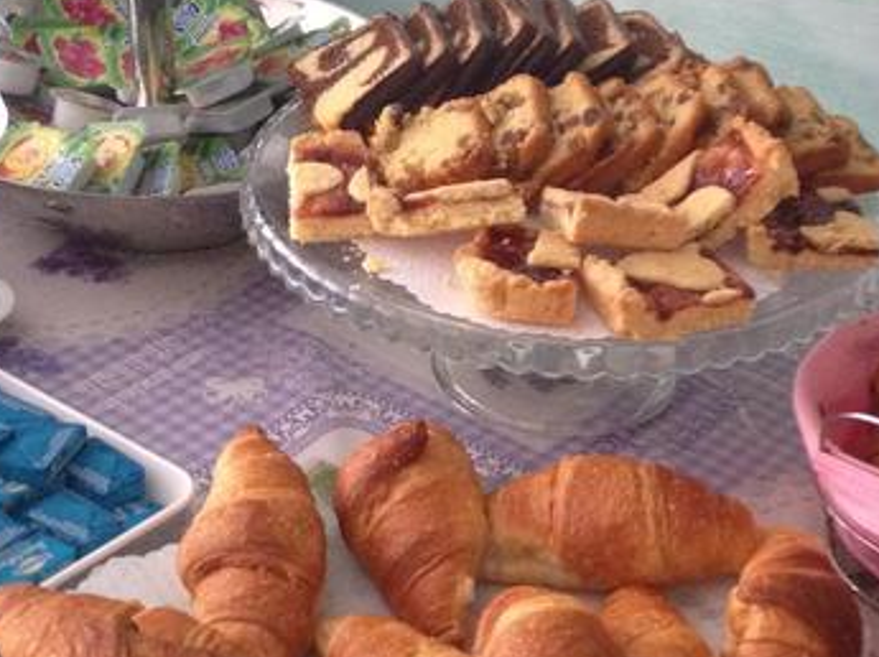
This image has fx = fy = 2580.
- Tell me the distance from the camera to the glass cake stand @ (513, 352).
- Roughly 1046 mm
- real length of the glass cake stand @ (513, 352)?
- Roughly 250 mm
